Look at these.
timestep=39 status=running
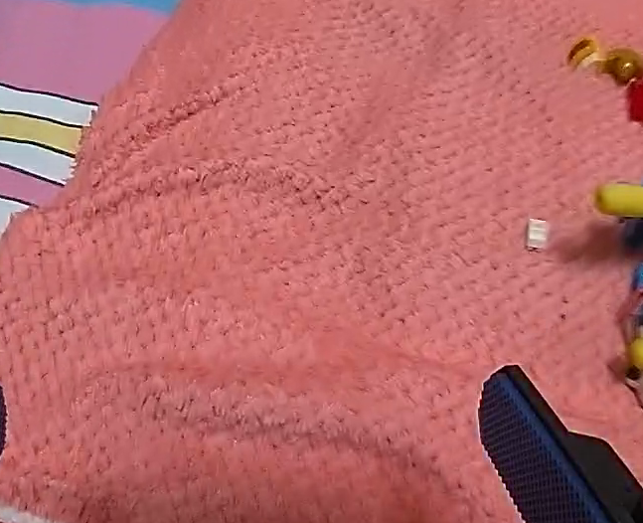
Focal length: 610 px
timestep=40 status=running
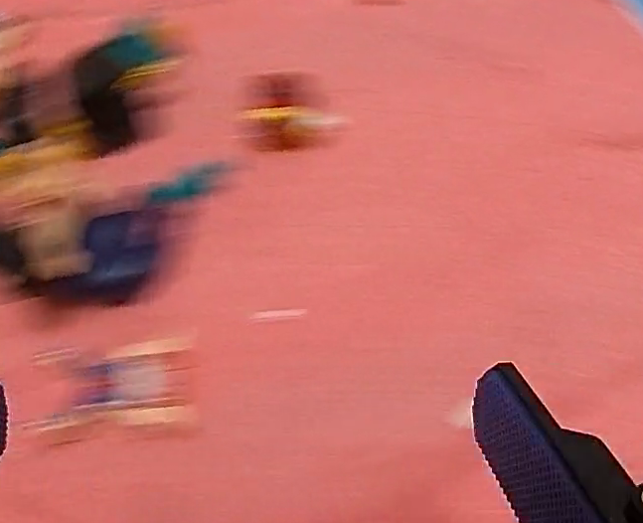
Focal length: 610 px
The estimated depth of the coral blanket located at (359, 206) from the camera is 33cm.
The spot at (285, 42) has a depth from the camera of 39cm.
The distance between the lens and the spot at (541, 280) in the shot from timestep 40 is 31cm.
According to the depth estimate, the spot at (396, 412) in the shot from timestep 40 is 27cm from the camera.
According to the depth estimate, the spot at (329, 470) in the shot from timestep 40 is 25cm from the camera.
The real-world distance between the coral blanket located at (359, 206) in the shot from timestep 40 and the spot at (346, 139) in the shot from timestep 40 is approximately 5cm.
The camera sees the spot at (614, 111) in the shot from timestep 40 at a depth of 37cm.
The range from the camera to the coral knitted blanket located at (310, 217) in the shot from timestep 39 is 26cm.
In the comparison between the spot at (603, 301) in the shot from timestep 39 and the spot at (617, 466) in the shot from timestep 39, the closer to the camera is the spot at (617, 466) in the shot from timestep 39.
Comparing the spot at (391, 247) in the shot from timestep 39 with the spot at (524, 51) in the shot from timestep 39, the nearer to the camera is the spot at (391, 247) in the shot from timestep 39.
